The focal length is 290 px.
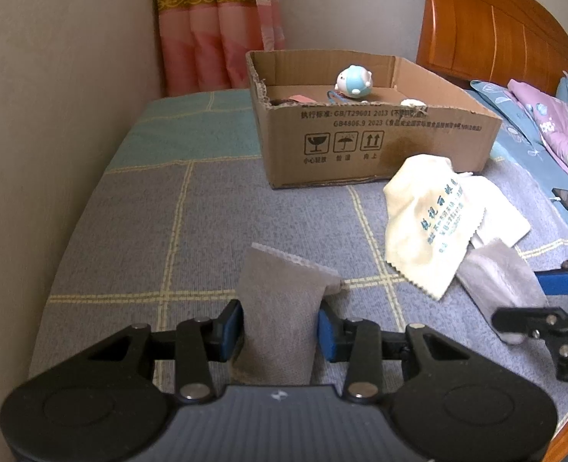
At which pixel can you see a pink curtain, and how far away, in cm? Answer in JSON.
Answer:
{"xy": [213, 39], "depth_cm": 55.4}

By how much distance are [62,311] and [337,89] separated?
41.5 centimetres

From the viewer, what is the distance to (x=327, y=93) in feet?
1.25

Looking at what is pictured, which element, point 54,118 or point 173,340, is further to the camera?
point 54,118

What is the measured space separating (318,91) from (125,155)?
0.28 meters

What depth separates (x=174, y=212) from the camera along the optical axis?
226 millimetres

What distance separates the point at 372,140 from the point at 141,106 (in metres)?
0.44

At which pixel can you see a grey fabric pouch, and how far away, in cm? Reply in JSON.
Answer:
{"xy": [282, 296], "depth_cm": 13.7}

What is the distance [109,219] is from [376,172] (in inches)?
9.75

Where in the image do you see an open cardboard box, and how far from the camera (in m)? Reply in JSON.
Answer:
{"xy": [378, 146], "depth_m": 0.230}

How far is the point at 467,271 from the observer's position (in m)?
0.17

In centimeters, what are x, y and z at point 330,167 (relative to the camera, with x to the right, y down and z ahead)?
(4.0, -5.4, 23.8)

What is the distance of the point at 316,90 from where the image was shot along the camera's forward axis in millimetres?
394

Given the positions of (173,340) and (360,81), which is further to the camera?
(360,81)

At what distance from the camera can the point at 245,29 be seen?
0.56m

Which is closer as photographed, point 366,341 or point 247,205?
point 366,341

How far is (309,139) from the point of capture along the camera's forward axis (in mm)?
214

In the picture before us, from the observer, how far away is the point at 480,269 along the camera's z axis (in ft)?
0.53

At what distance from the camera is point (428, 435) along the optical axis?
0.04 metres

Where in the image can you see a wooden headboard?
(493, 39)

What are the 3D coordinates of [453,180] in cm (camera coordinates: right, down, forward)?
(13.9, -4.2, 20.1)
